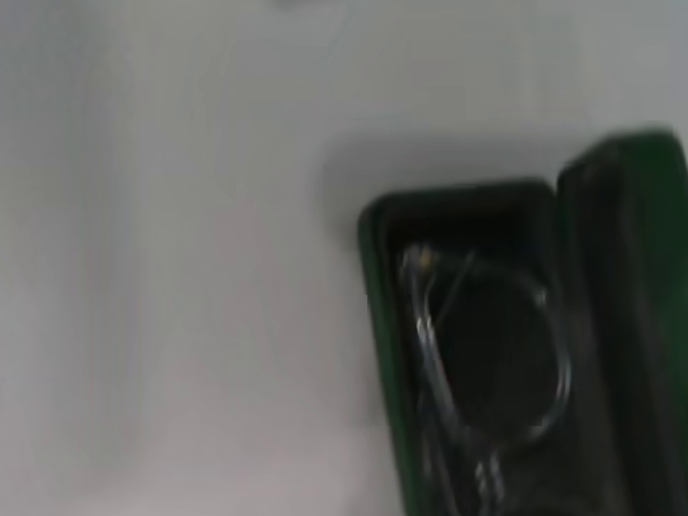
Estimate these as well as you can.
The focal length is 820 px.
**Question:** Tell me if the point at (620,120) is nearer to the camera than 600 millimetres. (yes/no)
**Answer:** yes

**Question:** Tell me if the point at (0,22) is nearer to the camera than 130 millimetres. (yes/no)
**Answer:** no

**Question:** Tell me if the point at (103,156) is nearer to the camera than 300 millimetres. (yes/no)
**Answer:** yes

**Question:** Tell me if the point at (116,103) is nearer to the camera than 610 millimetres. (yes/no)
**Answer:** yes

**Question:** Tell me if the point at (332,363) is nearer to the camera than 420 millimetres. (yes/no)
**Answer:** yes

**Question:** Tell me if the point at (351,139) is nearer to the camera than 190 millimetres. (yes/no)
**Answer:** no

